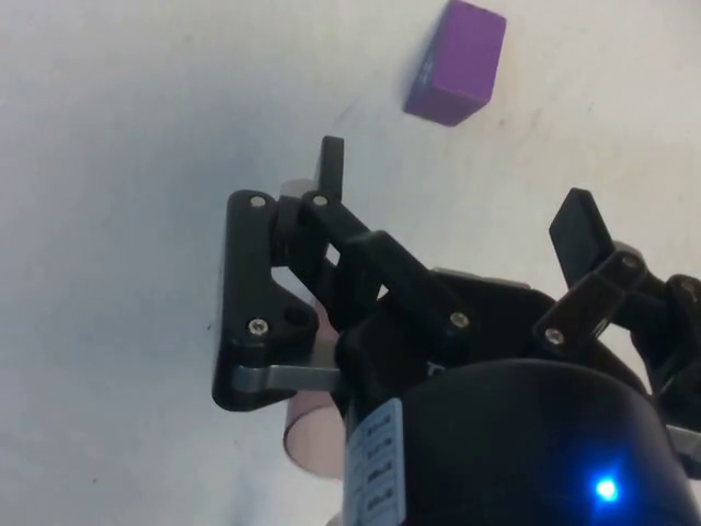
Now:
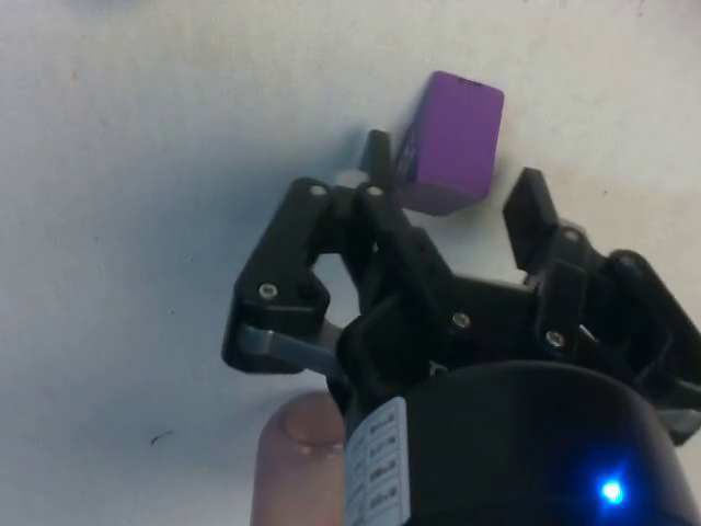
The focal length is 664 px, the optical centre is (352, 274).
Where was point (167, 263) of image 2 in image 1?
[229, 164]
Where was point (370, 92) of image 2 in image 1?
[398, 17]
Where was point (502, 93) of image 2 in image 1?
[504, 19]
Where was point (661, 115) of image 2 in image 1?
[636, 41]
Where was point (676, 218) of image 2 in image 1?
[652, 133]
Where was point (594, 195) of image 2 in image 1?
[582, 111]
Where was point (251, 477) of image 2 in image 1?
hidden
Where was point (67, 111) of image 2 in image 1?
[159, 30]
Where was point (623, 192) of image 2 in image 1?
[607, 109]
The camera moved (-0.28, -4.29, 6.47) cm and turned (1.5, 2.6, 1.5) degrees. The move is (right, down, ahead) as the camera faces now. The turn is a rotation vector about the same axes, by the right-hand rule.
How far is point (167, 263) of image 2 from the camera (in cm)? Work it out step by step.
Match in image 1: (229, 164)
Lens distortion: small
Corrected for the turn = (229, 164) rotated by (-1.5, -2.6, -1.5) degrees = (195, 184)
Parallax in y = 184 − 263 = -79 px
Pixels from centre = 184 − 274 = -90 px
Depth = (focal length × move down − pixels from centre × move ahead) / parallax = (664 × (-4.29) − (-90) × 6.47) / (-79) = (-2848.56 − (-582.3)) / (-79) = -2266.26 / (-79) = 28.7 cm
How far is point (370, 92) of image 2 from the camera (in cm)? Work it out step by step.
Match in image 1: (398, 17)
Lens distortion: small
Corrected for the turn = (398, 17) rotated by (-1.5, -2.6, -1.5) degrees = (361, 37)
Parallax in y = 37 − 92 = -55 px
Pixels from centre = 37 − 274 = -237 px
Depth = (focal length × move down − pixels from centre × move ahead) / parallax = (664 × (-4.29) − (-237) × 6.47) / (-55) = (-2848.56 − (-1533.39)) / (-55) = -1315.17 / (-55) = 23.9 cm
